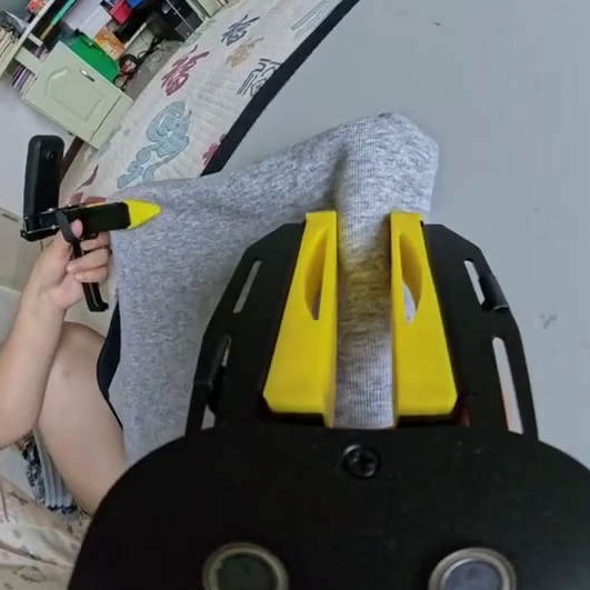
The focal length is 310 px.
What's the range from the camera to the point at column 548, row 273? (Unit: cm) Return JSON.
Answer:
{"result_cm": 13.8}
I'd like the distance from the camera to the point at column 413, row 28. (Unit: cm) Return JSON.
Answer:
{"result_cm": 21.1}
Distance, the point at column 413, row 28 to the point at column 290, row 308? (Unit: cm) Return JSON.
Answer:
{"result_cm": 30.3}
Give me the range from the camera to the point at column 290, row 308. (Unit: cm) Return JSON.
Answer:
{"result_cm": 8.5}
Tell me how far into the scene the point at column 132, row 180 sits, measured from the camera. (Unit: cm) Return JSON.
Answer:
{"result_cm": 42.2}
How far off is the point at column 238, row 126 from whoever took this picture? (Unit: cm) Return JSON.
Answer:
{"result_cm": 30.4}
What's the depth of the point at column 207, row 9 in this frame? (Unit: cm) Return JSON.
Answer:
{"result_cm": 145.0}
